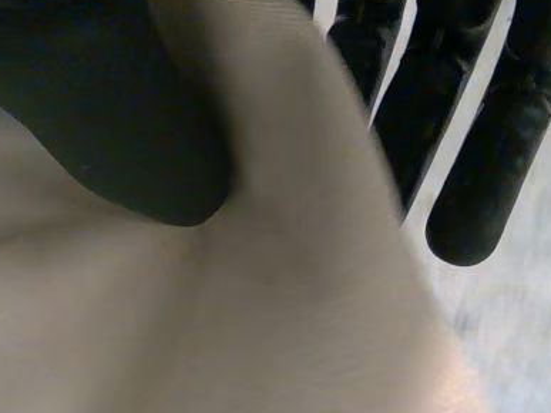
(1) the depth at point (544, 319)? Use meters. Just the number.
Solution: 0.558
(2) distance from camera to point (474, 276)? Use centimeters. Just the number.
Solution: 59.4
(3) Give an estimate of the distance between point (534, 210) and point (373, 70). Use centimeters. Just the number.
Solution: 48.1
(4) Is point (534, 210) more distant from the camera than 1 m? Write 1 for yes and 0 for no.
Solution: 0
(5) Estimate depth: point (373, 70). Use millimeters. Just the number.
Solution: 150
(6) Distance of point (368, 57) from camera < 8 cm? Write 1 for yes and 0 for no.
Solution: 0
